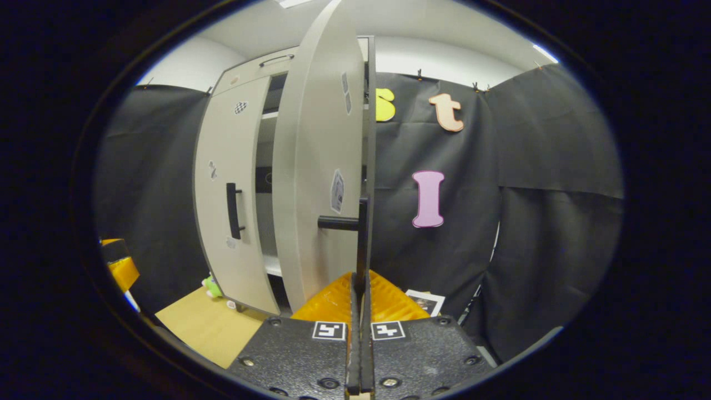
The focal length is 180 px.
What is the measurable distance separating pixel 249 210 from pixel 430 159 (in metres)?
0.83

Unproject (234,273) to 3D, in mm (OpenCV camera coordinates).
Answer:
(-383, 243, 422)

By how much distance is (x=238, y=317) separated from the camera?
1.583 feet

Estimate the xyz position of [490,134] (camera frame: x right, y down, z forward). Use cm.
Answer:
(78.5, -46.9, 75.8)

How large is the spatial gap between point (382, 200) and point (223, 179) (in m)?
0.69

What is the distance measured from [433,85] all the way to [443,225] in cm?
95.3

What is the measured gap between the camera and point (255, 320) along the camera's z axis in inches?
19.86

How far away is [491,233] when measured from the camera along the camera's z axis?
82.3 centimetres

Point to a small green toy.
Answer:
[212,287]

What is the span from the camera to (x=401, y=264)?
0.91m

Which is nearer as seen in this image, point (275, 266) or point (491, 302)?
point (275, 266)

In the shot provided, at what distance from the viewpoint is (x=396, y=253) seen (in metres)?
0.90

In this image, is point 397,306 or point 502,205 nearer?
point 397,306

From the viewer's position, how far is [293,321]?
0.06m

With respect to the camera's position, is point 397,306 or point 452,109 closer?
point 397,306

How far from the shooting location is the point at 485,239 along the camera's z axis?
0.83 m

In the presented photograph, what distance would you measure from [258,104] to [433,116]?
852mm

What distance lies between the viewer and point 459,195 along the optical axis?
2.732 ft
